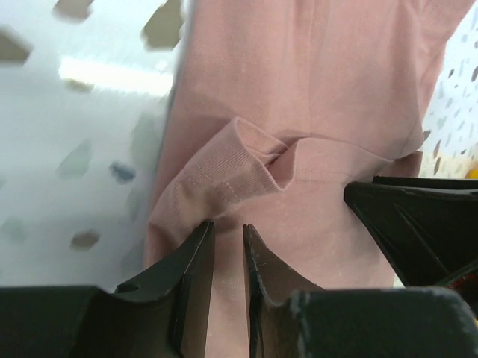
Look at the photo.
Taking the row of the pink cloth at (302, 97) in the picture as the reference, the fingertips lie below it.
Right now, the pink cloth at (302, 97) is 3 in from the gripper tips.
